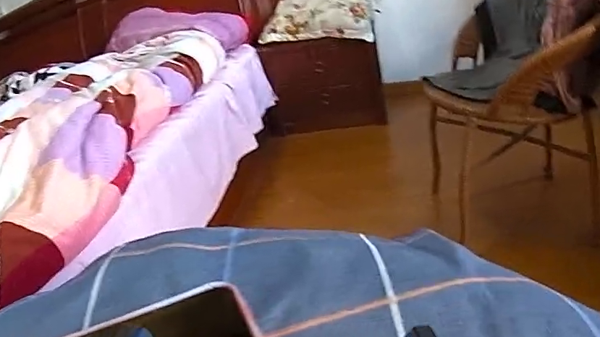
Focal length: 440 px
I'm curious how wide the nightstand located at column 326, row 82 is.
Somewhere near 48.7 centimeters.
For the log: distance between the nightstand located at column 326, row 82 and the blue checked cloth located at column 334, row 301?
182.6 centimeters or so.
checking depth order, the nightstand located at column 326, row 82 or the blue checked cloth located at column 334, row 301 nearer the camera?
The blue checked cloth.
